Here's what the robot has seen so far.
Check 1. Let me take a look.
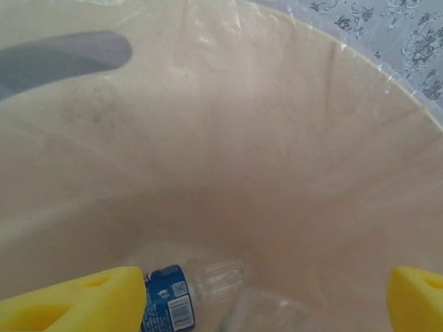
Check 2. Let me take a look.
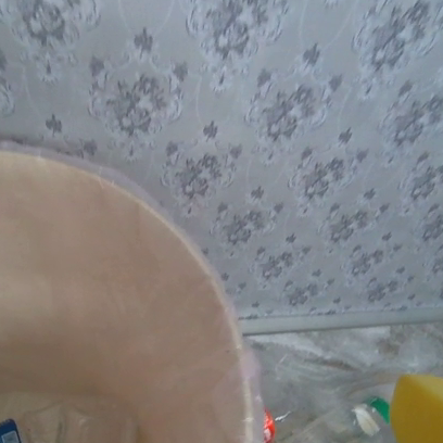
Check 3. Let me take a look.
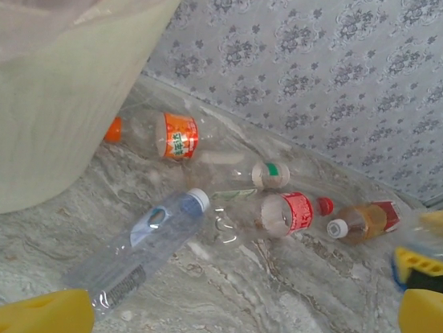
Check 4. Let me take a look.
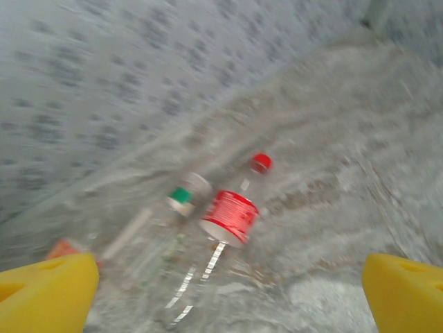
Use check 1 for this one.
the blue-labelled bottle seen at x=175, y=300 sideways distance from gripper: left by 8 cm
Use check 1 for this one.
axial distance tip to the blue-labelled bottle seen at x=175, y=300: 15 cm
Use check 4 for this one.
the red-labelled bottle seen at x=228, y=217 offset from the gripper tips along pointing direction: 19 cm
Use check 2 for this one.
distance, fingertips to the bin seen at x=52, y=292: 23 cm
